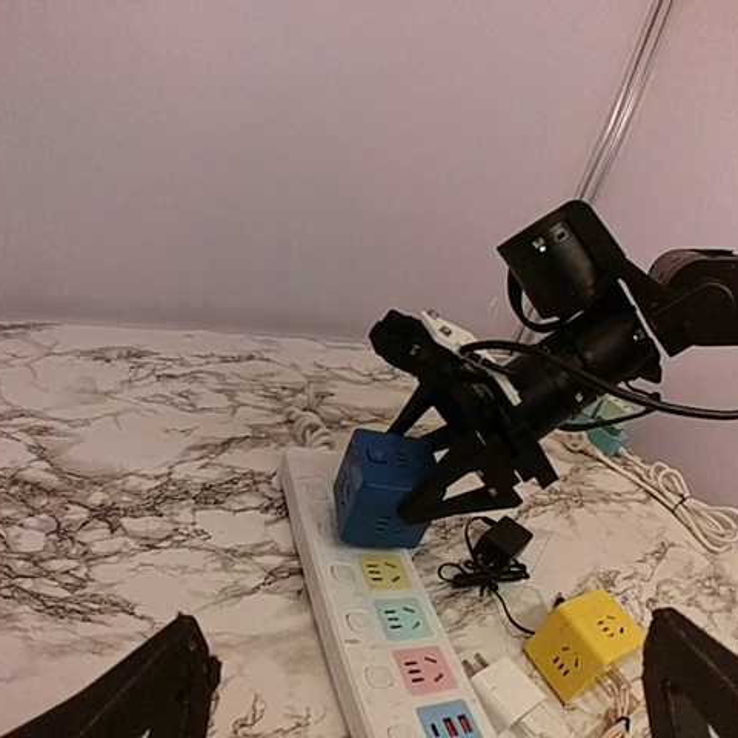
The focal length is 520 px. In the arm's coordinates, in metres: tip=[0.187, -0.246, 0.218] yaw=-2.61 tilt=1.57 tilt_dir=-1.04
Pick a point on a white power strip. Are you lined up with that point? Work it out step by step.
White power strip: at (400, 680)
Spot straight below the gripper: below the image
Gap right in the image ≈ 0.054 m
Gap up in the image ≈ 0.112 m
Image right, in the arm's axes = (cos(yaw), sin(yaw)) = (cos(-2.61), sin(-2.61)) = (-0.862, -0.507)
Image up, in the arm's axes = (-sin(yaw), cos(yaw)) = (0.507, -0.862)
Move = gap right × image right + gap up × image up = 0.054 × (-0.862, -0.507) + 0.112 × (0.507, -0.862) = (0.010, -0.124) m
Goal = tip + move = (0.187, -0.246) + (0.010, -0.124) = (0.197, -0.370) m
Distance to move = √(0.010² + (-0.124)²) = 0.124 m
Lined up (within 0.02 m)? 0.124 ≥ 0.02, so no
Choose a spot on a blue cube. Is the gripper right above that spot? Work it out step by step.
Blue cube: at (383, 468)
Spot straight below the gripper: below the image
Gap right in the image ≈ 0.013 m
Gap up in the image ≈ 0.221 m
Image right, in the arm's axes = (cos(yaw), sin(yaw)) = (cos(-2.61), sin(-2.61)) = (-0.862, -0.507)
Image up, in the arm's axes = (-sin(yaw), cos(yaw)) = (0.507, -0.862)
Move = gap right × image right + gap up × image up = 0.013 × (-0.862, -0.507) + 0.221 × (0.507, -0.862) = (0.101, -0.197) m
Goal = tip + move = (0.187, -0.246) + (0.101, -0.197) = (0.288, -0.443) m
Distance to move = √(0.101² + (-0.197)²) = 0.221 m
Lined up (within 0.02 m)? 0.221 ≥ 0.02, so no
